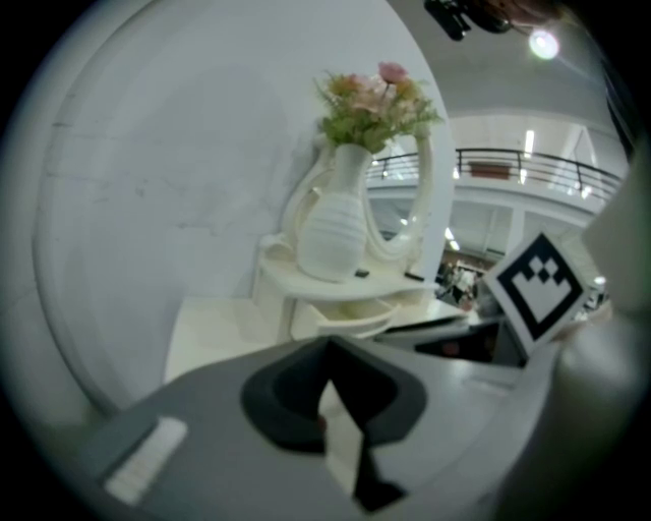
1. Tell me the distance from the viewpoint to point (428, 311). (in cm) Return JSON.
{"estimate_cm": 47.1}
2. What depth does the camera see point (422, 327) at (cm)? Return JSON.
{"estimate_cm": 16.0}
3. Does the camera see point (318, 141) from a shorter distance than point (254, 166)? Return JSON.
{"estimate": false}
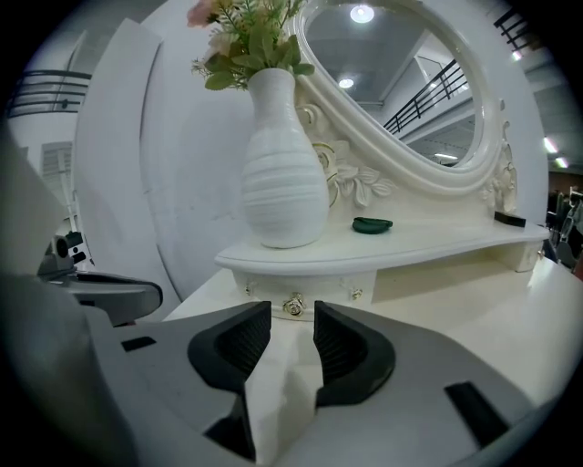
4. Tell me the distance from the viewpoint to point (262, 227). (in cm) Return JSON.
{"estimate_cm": 13.7}
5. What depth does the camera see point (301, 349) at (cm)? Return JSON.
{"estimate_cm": 11.5}
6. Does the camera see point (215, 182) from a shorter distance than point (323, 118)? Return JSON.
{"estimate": false}
